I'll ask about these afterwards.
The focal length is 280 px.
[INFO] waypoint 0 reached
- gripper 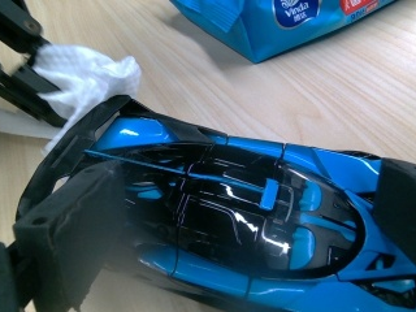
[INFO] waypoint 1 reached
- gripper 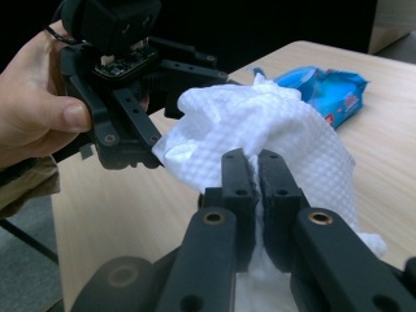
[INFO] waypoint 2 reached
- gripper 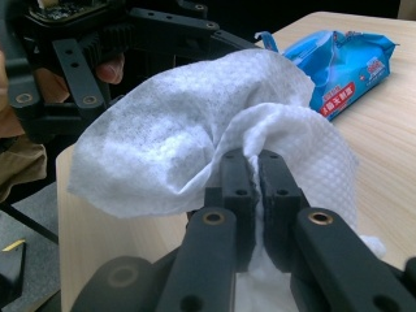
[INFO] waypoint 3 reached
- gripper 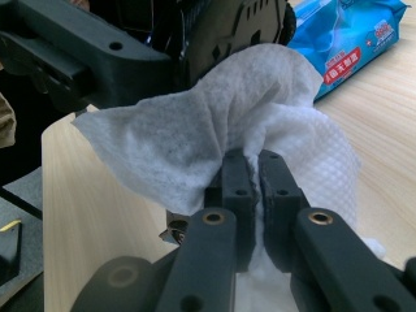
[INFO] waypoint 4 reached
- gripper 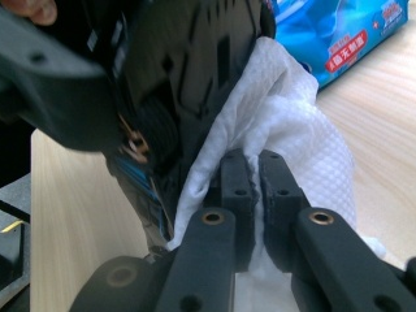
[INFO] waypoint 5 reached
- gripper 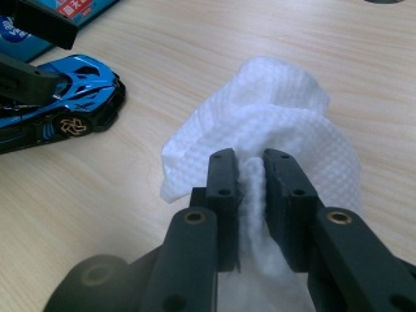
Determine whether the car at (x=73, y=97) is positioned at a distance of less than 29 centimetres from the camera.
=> yes
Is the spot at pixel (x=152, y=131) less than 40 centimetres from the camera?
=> yes
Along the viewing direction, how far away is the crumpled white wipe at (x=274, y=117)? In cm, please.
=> 11.7 centimetres
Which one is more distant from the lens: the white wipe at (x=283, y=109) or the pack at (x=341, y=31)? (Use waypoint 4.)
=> the pack
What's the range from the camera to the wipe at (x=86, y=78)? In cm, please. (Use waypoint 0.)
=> 13.9 centimetres
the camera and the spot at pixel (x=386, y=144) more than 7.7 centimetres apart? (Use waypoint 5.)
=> yes
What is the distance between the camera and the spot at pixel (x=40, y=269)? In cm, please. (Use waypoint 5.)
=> 15.3 centimetres
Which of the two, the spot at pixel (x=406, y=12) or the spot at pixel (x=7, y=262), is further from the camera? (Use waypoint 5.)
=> the spot at pixel (x=406, y=12)
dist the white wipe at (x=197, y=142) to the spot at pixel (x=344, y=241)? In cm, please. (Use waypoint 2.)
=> 6.3 centimetres
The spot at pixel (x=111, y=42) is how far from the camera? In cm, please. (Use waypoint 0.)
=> 23.6 centimetres
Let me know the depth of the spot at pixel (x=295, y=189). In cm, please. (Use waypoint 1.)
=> 7.8 centimetres
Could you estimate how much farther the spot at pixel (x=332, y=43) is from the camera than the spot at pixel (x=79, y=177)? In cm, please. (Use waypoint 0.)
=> 12.2 centimetres
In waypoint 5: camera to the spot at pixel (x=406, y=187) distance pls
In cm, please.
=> 14.2 centimetres
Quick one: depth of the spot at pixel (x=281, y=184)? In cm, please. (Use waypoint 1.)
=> 8.1 centimetres
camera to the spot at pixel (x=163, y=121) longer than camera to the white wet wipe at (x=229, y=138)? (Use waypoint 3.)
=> no
